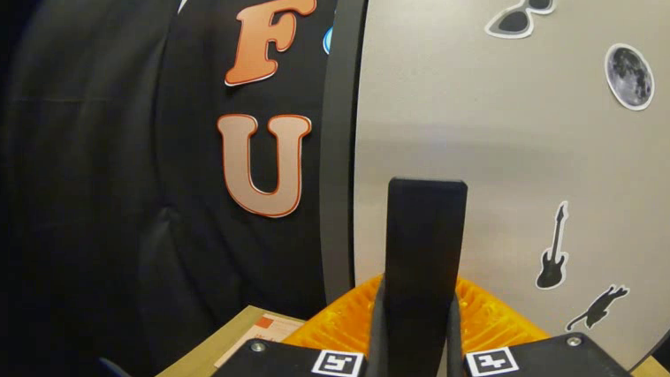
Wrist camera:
Question: Find the distance between the pale cabinet door at (544, 138) and the camera. Answer in inches. Just the number.
Answer: 4.5

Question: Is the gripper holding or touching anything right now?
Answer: There's a black upright block between the jaws that may be held, but I can't tell for sure whether it's gripped or part of the gripper.

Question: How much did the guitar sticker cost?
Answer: I can't tell its price from the photo.

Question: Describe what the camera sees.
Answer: A wrist camera view shows a black fabric-like surface on the left with large orange-edged letters F and U, next to a pale metallic panel with stickers of sunglasses, a moon, an electric guitar and a black cat. At the bottom are black gripper parts with square black-and-white markers, a black upright piece in the middle and something bright orange behind it. A tan edge with an orange and white label is partly visible at lower left.

Question: Looking at this photo, would you say the surface at (535, 354) is nearer to the camera than the surface at (198, 276)?
Answer: yep

